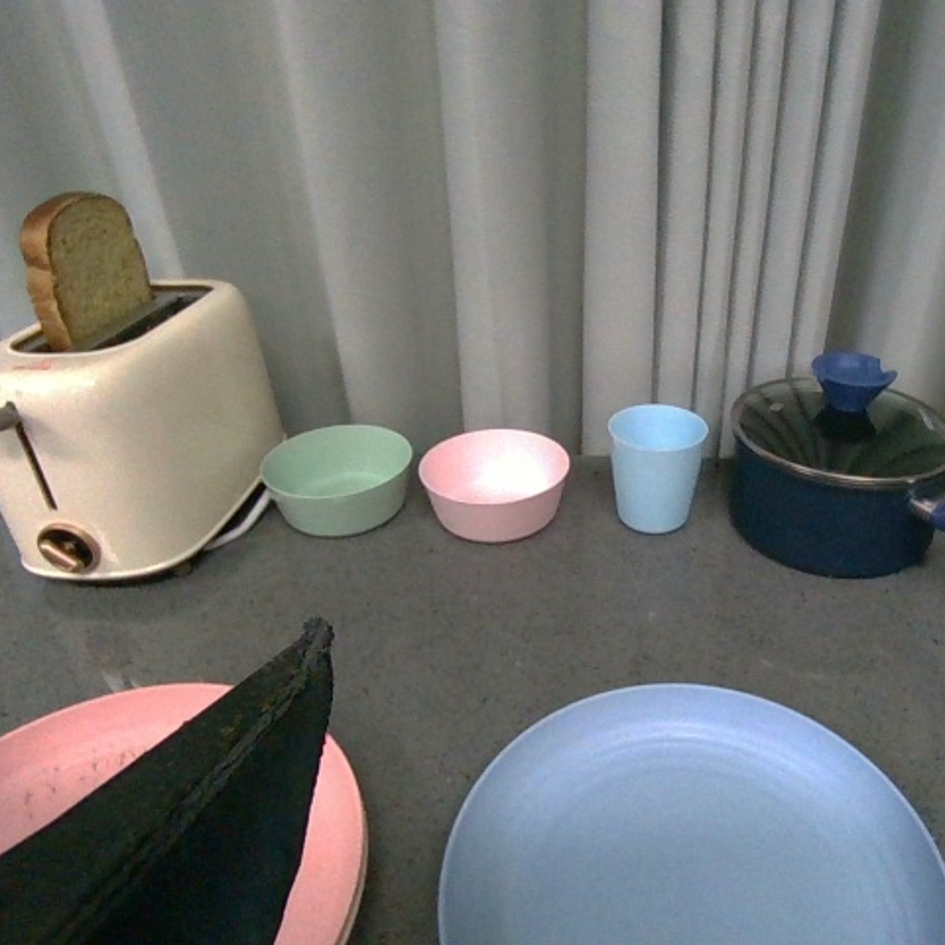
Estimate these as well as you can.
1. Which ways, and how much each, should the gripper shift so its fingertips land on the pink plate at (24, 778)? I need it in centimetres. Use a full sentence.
In the end effector's own frame, reaching the pink plate at (24, 778) takes a move of 28.6 centimetres left, 24.9 centimetres down and 18.1 centimetres forward.
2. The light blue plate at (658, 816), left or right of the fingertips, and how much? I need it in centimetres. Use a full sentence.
With respect to the gripper tips, the lateral displacement of the light blue plate at (658, 816) is 2.7 centimetres right.
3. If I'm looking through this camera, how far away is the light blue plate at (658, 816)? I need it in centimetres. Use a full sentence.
The photo places the light blue plate at (658, 816) at a depth of 38.8 centimetres.
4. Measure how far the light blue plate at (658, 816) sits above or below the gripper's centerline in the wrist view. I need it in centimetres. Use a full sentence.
In end-effector coordinates, the vertical delta from the gripper's pointing axis to the light blue plate at (658, 816) is 26.8 centimetres down.
